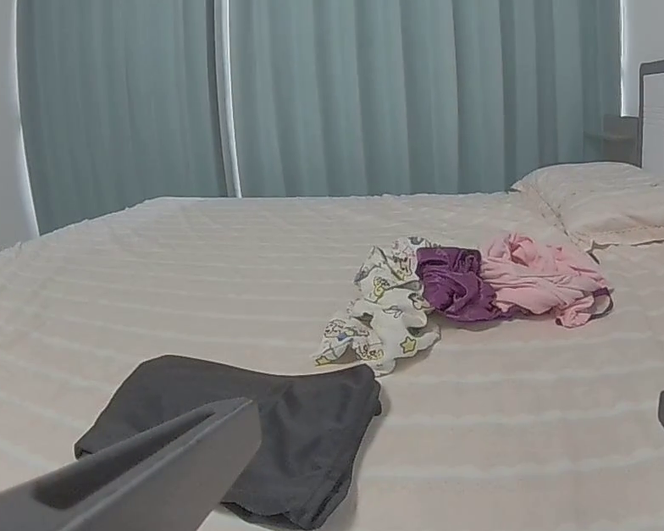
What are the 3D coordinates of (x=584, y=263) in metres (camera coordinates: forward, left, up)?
(0.660, -0.420, -0.009)

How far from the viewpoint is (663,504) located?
0.938 ft

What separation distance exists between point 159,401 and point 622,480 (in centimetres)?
48.8

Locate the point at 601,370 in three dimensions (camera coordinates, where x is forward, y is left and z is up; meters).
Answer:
(0.478, -0.324, -0.143)

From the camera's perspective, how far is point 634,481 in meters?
0.319

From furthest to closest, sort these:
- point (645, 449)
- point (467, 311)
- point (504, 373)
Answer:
point (467, 311)
point (504, 373)
point (645, 449)

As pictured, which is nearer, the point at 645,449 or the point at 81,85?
the point at 645,449

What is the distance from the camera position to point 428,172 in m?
1.824

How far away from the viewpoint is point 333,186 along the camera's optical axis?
1.981 m

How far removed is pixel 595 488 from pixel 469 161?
1604 millimetres

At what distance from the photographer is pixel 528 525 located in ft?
1.048

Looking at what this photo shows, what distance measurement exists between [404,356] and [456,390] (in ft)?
0.332

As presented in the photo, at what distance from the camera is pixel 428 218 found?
1.241m

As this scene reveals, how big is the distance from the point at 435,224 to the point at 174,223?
86.4 cm

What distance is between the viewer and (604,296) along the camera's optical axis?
24.02 inches

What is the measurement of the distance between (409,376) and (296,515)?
0.249 metres

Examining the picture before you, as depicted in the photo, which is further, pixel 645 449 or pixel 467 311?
pixel 467 311

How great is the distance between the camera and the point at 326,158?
6.364ft

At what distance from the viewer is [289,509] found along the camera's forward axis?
0.359 m

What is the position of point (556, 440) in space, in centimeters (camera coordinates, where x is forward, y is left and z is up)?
(39.7, -21.5, -18.6)

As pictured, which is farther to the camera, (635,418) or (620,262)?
(620,262)

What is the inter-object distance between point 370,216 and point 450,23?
3.058 ft

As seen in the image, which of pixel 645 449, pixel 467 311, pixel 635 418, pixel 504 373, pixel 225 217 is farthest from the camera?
pixel 225 217
